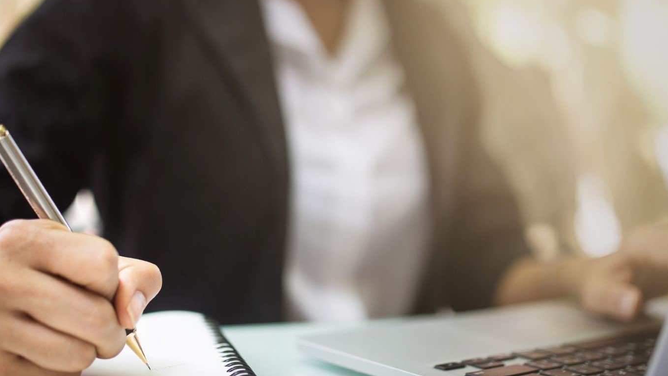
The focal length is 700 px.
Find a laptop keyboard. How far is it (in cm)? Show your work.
Pixel: (571, 372)
Edges: (436, 368), (645, 370)
Size in pixels = √((645 − 436)² + (370 − 368)²) = 209 px
Actual size ≈ 10.6 cm
Depth = focal length × actual size ÷ size in pixels = 700 × 10.6 ÷ 209 = 35.5 cm
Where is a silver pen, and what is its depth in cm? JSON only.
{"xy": [32, 189], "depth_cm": 32.4}
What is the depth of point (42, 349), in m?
0.284
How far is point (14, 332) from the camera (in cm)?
28.5
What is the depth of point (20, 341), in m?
0.284
